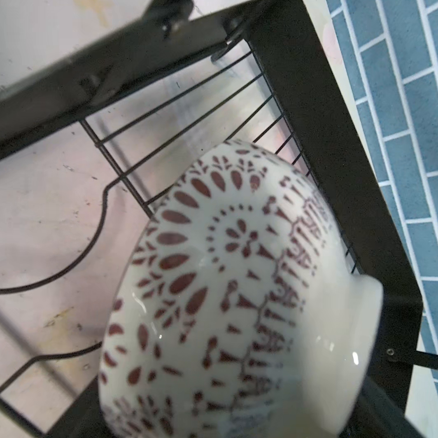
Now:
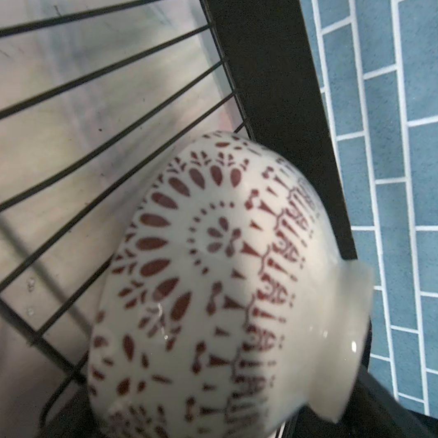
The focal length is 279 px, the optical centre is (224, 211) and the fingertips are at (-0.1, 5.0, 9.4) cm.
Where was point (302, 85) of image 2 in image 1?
[333, 102]
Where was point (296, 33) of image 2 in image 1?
[325, 69]
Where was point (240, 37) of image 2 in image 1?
[284, 75]
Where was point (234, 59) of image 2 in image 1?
[281, 91]
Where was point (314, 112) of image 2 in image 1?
[345, 123]
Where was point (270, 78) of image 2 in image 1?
[309, 101]
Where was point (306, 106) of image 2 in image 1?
[339, 118]
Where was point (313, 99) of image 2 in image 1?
[343, 113]
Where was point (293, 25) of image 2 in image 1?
[320, 61]
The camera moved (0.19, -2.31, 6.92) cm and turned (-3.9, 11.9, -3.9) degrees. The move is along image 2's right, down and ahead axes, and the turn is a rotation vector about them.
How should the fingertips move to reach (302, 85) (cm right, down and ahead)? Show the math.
In image 1: (333, 102)
Lens distortion: small
Without the rotation = (333, 102) rotated by (3.9, -11.9, 3.9) degrees = (280, 92)
Shift in x = 280 - 302 = -22 px
Pixels from centre = 280 - 224 = 56 px
Depth = (focal length * move right - pixels from centre * move ahead) / shift = (279 * 0.19 - 56 * 6.92) / (-22) = (53.01 - 387.52) / (-22) = -334.51 / (-22) = 15.2 cm
Right of the camera: about 4.3 cm
Down from the camera: about -6.4 cm
From the fingertips = (right, down, depth) - fingertips = (4.3, -6.4, 15.2) - (-0.1, 5.0, 9.4) = (4.4, -11.4, 5.8) cm
If I closed now, would that point be between the fingertips? no
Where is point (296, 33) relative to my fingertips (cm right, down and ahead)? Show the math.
In image 1: (325, 69)
Lens distortion: small, but non-square pixels can throw off triangulation
Depth: about 14.3 cm
Right of the camera: about 3.7 cm
Down from the camera: about -8.6 cm
From the fingertips = (right, down, depth) - fingertips = (3.7, -8.6, 14.3) - (-0.1, 5.0, 9.4) = (3.8, -13.6, 4.9) cm
If I closed now, would that point be between the fingertips? no
